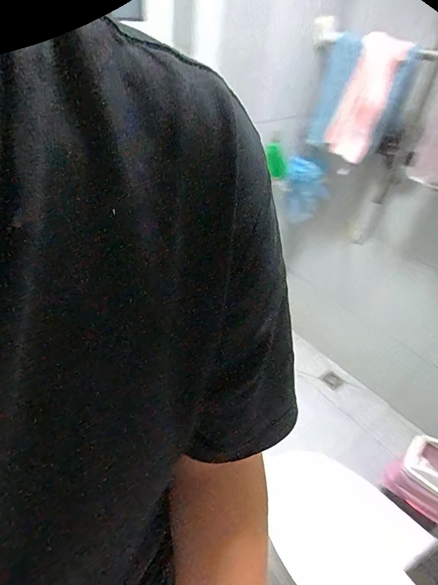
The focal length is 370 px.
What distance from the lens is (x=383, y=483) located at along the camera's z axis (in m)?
1.38

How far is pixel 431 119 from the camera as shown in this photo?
3.712ft

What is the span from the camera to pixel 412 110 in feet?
3.67

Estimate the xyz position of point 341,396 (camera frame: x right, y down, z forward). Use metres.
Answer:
(0.577, 0.486, 1.742)

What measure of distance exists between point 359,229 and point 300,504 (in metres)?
1.01

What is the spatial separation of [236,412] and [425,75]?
1.25 m

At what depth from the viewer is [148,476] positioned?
1.086 ft

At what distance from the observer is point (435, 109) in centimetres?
110.4

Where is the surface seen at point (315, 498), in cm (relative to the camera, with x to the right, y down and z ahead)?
(28.8, 61.7, 111.4)

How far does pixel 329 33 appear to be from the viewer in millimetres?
1149

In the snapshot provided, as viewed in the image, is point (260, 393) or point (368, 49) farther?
point (368, 49)

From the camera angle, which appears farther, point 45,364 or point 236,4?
point 236,4

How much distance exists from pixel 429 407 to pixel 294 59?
4.677 ft

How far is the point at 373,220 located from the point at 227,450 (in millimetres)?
1296

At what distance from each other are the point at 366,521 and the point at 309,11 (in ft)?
4.88

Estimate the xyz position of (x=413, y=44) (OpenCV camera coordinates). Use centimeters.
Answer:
(54.5, -69.5, 104.3)

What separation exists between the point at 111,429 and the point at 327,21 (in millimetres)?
1312

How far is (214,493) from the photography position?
0.33 meters

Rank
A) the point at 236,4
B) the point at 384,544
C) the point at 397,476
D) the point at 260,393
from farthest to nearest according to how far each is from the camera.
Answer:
the point at 397,476
the point at 236,4
the point at 384,544
the point at 260,393

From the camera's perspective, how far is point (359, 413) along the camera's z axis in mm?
1672

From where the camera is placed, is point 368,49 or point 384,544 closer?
point 384,544

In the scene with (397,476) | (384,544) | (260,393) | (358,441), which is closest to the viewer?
(260,393)

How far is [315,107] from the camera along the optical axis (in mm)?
1341
